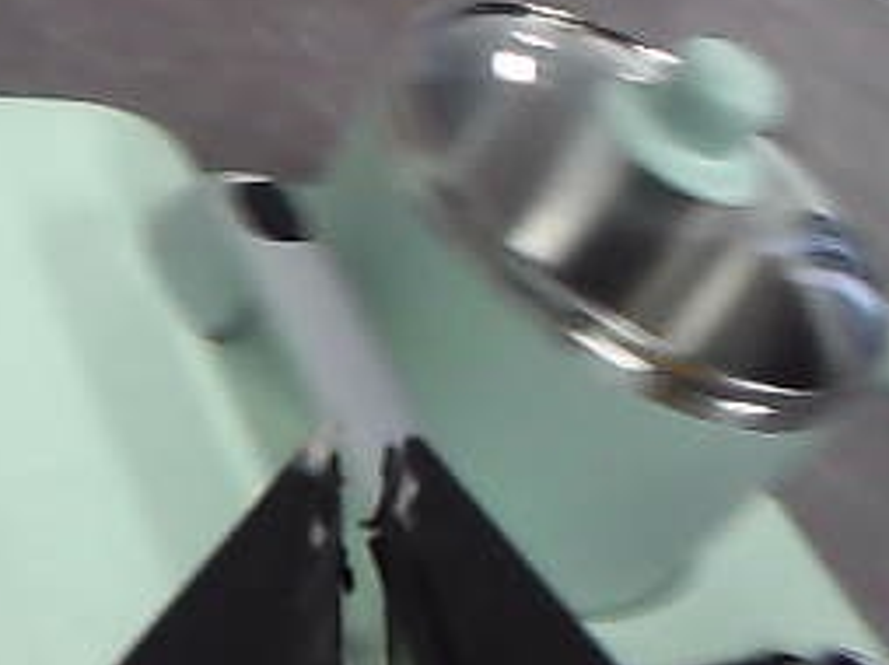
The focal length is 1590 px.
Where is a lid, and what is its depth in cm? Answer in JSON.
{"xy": [603, 166], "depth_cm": 41.6}
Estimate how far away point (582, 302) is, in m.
0.37
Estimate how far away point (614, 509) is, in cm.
39.7
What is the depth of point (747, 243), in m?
0.43
